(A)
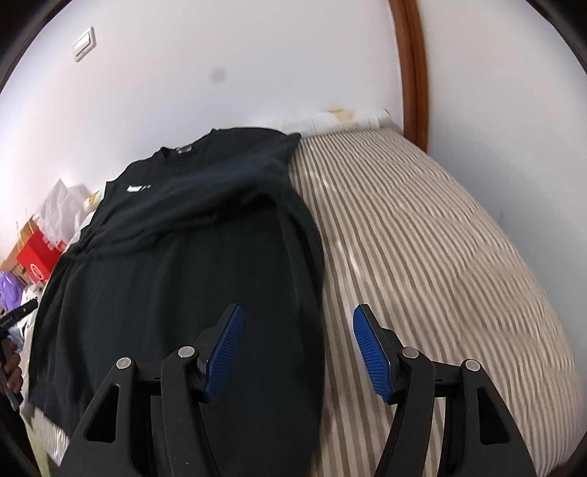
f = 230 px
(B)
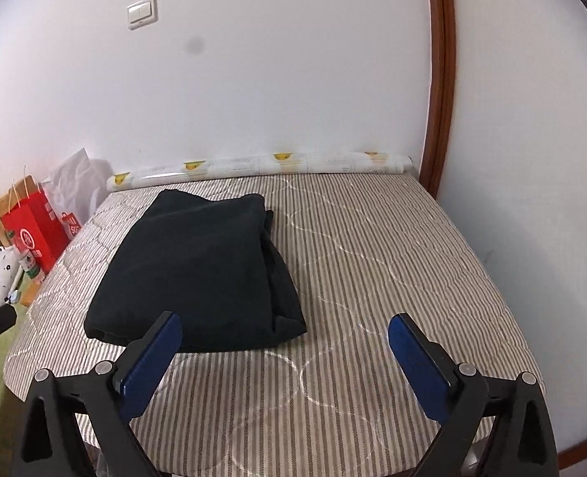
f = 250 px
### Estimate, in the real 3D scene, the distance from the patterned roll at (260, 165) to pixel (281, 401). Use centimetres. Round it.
Roughly 56 cm.

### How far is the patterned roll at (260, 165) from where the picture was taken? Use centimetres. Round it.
It's 65 cm away.

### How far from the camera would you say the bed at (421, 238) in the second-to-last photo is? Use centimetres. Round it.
It's 21 cm away.

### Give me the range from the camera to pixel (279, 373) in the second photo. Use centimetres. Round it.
That's 26 cm.

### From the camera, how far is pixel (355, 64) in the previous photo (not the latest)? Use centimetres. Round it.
It's about 38 cm away.

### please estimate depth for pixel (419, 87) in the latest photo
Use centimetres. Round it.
Approximately 55 cm.

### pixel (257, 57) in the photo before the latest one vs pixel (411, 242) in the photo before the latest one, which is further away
I think pixel (257, 57) in the photo before the latest one.

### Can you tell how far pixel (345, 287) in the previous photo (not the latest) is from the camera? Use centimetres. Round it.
Looks like 19 cm.

